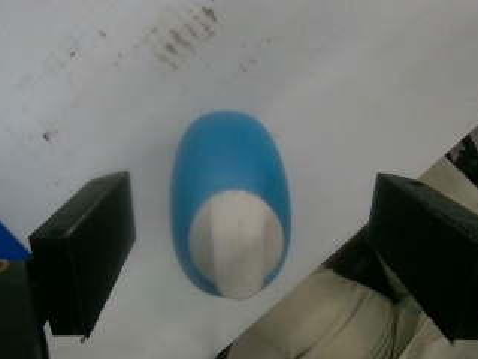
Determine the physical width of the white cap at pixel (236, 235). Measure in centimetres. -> 3.2
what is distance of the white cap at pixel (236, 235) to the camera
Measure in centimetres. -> 10.5
